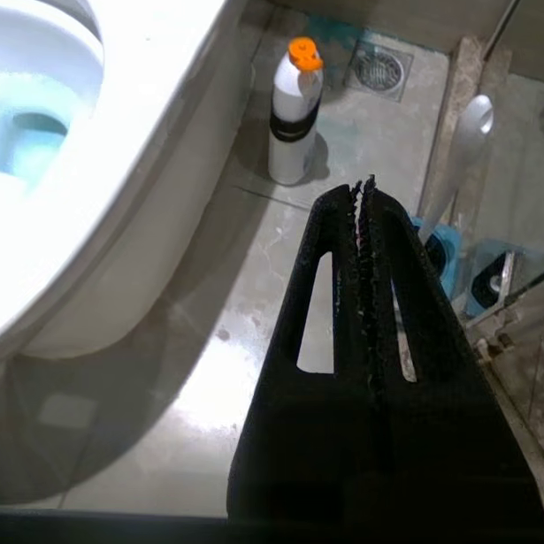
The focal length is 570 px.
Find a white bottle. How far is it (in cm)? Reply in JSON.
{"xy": [298, 79], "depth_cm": 65.9}
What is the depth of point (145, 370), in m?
0.76
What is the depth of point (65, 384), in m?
0.75
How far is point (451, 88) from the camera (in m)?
0.92
